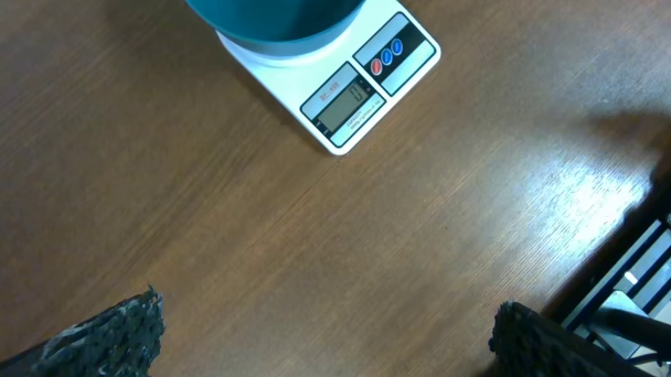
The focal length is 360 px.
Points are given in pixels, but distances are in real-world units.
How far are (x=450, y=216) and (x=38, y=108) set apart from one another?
0.437m

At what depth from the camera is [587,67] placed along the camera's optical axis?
375 mm

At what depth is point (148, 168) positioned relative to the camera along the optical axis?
1.184ft

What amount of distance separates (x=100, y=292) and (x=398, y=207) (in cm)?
30.8

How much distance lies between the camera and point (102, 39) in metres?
0.371

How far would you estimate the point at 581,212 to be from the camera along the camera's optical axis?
1.192 feet

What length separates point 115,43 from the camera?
0.371 meters

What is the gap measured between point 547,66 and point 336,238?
286mm

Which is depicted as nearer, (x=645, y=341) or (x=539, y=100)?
(x=645, y=341)

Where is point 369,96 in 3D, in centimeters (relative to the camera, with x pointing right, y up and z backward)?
(3.3, 9.0, -35.2)

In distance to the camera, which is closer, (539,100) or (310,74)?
(310,74)

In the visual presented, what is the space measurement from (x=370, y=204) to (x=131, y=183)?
0.241 m

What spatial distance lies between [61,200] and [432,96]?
392 mm

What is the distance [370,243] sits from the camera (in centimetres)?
35.8

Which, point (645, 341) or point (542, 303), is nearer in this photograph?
point (645, 341)

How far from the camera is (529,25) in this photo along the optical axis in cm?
37.8

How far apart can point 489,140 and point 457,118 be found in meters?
0.040

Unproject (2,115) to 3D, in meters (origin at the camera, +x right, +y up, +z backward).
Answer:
(-0.341, 0.075, -0.364)

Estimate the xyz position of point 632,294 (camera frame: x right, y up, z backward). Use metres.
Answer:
(0.285, -0.102, -0.340)

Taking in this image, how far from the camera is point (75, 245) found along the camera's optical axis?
35.4cm

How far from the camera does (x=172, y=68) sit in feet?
1.212
